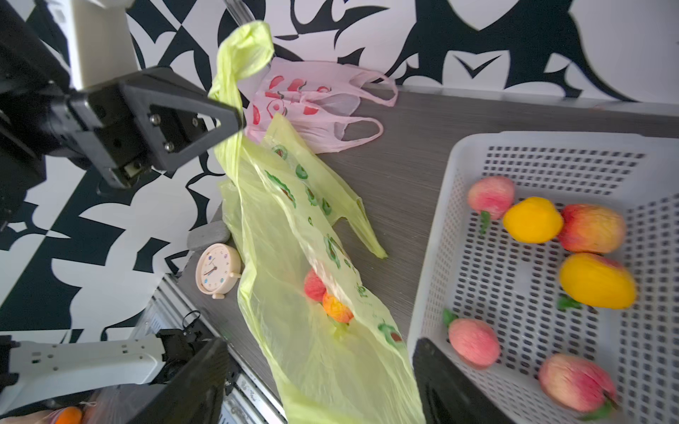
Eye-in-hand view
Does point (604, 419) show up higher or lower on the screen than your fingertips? lower
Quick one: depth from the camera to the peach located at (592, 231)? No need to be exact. ~31 centimeters
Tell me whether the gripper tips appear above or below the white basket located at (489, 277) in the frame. below
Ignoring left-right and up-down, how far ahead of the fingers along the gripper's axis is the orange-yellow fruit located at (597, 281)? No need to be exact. ~17 centimeters
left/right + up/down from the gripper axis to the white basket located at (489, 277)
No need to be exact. right 27 centimeters, then down 17 centimeters
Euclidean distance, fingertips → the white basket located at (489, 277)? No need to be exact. ~40 centimeters
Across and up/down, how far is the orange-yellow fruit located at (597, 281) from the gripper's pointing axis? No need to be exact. right 33 centimeters, then down 11 centimeters
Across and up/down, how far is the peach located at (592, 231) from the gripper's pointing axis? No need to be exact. right 34 centimeters, then down 7 centimeters
